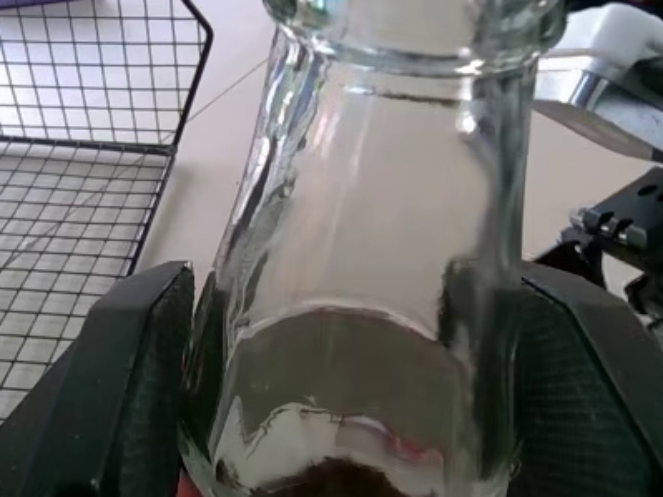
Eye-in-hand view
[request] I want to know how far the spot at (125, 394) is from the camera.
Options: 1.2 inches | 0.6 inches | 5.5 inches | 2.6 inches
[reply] 2.6 inches
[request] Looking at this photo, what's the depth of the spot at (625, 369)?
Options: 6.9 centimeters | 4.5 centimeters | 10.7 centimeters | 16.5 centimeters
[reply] 6.9 centimeters
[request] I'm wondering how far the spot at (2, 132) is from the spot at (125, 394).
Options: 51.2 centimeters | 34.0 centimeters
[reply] 34.0 centimeters
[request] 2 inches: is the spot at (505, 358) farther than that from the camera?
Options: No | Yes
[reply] Yes
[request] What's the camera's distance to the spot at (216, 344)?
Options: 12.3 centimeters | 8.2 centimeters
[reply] 8.2 centimeters
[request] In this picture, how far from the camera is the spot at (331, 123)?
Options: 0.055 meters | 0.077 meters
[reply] 0.077 meters
